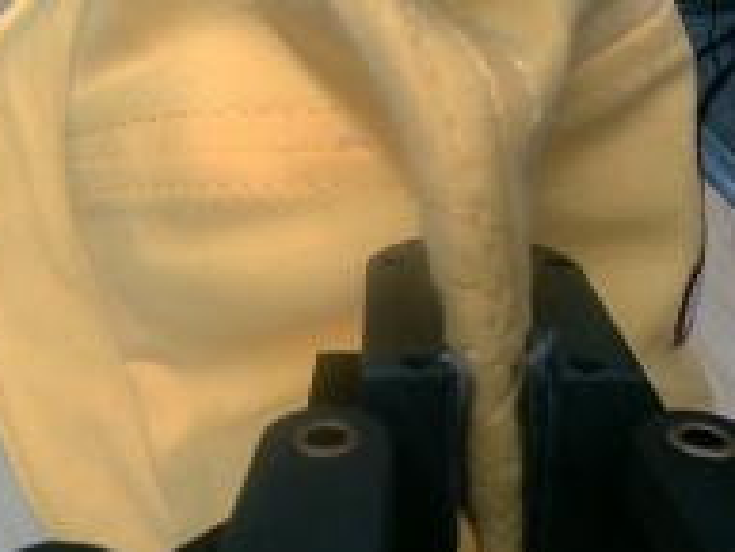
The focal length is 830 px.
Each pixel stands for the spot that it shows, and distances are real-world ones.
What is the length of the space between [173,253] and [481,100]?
83 millimetres

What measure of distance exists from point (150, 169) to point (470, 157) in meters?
0.082

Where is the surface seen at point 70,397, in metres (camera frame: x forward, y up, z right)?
(0.181, -0.027, -0.065)

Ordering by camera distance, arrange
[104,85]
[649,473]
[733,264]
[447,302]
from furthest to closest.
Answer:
[733,264], [104,85], [447,302], [649,473]

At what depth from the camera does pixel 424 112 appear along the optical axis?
0.086m

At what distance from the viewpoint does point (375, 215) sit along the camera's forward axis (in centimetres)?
13.5

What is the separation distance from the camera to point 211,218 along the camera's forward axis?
145 mm

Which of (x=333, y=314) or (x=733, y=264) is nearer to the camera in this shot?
(x=333, y=314)

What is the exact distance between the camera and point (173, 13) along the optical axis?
0.153 metres

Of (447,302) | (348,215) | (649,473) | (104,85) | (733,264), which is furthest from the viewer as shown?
(733,264)

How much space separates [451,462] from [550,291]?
0.083 ft

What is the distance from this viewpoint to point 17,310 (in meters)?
0.185

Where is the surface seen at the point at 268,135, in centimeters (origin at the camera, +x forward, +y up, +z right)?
(13.8, 2.3, -1.6)

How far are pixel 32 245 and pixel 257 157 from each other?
7.2 cm

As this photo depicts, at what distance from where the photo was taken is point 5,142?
186 millimetres

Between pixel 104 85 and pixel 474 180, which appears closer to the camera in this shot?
pixel 474 180

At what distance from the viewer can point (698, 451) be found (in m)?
0.070

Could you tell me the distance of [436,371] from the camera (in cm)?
8.0

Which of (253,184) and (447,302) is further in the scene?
(253,184)

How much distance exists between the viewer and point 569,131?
0.142 meters

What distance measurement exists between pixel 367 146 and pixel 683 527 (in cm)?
8.4

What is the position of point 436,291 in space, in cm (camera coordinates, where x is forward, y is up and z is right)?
(9.1, -0.2, 0.8)
